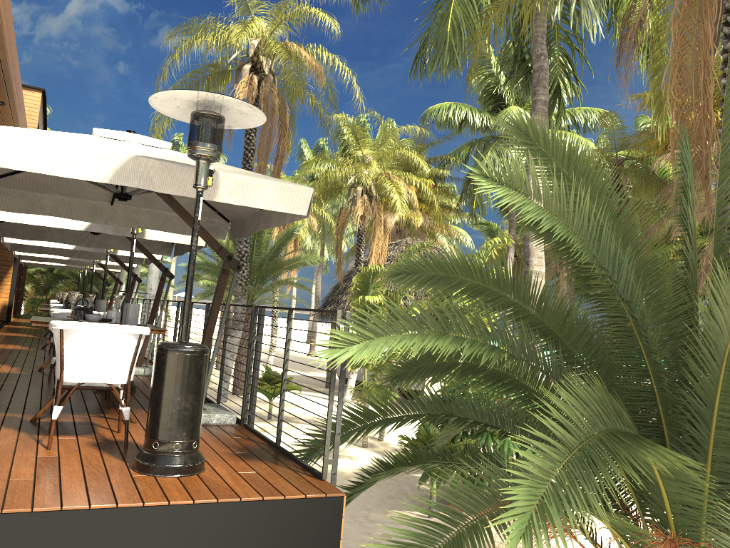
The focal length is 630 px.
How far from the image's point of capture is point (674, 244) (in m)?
28.0

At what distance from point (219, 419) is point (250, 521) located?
6.62ft

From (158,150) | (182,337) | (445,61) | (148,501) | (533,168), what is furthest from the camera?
(445,61)

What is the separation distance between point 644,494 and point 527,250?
7794 millimetres

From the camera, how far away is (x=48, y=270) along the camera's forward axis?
30.7 m

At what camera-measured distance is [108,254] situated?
385 inches

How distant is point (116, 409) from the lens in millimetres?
5471

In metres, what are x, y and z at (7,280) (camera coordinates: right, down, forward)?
(-10.55, 0.56, 18.65)

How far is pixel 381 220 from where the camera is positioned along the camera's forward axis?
21.5 meters

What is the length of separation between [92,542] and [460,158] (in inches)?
1078

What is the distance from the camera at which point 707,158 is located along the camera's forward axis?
570cm

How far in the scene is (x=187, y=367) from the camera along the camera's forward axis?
3.58 m

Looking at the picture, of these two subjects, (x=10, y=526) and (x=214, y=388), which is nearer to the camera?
(x=10, y=526)

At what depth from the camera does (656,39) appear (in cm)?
889

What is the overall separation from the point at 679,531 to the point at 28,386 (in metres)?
5.94

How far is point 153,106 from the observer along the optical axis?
3.87m

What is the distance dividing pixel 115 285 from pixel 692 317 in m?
13.0

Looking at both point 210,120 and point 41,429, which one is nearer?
point 210,120

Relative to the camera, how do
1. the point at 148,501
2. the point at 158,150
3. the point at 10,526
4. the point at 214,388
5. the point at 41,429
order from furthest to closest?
1. the point at 214,388
2. the point at 158,150
3. the point at 41,429
4. the point at 148,501
5. the point at 10,526

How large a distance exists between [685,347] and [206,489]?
318cm

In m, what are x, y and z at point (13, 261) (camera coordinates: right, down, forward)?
(-10.42, -0.01, 18.75)

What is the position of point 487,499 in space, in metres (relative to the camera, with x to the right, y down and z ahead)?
(0.62, 1.21, 3.22)

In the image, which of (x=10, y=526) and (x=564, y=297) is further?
(x=564, y=297)
